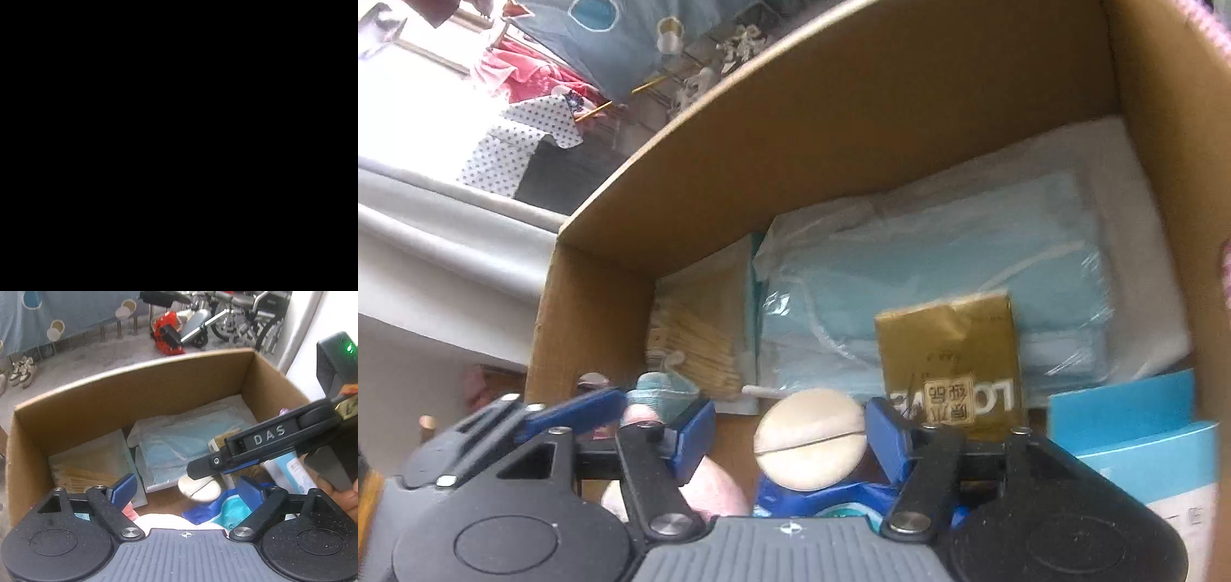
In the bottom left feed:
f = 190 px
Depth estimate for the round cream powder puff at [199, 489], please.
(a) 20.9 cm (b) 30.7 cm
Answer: a
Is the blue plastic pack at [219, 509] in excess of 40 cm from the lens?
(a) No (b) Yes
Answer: a
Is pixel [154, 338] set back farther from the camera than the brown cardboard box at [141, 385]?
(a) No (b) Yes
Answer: b
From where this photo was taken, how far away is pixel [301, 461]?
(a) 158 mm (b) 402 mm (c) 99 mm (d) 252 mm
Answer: d
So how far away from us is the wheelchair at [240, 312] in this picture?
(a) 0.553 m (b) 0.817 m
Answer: b
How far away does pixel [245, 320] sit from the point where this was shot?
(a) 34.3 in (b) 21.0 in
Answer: a
